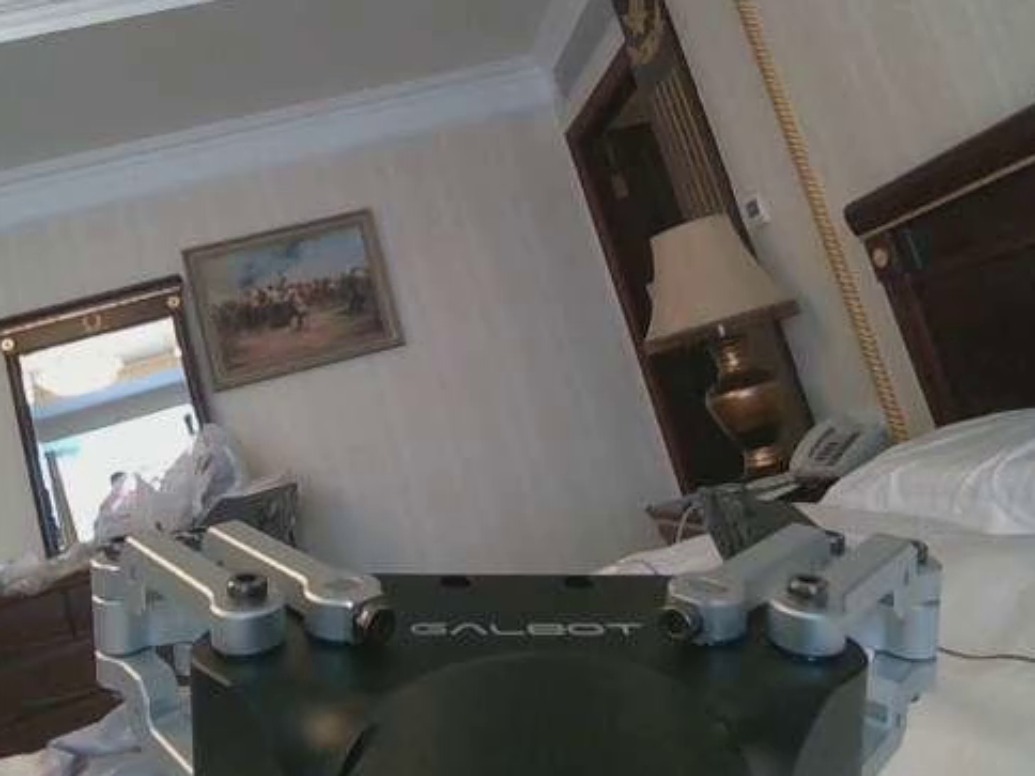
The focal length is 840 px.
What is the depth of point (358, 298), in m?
3.538
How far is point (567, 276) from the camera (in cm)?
367.6
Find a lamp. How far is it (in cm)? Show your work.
Location: (711, 291)
Edge pixels: (652, 238), (784, 407)
Size in the image = sqrt((784 - 652)^2 + (407 - 238)^2) = 214 px
True size ≈ 58.5 cm
Depth = focal length * true size / size in the image = 840 * 58.5 / 214 = 229.6 cm
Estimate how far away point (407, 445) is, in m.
3.449
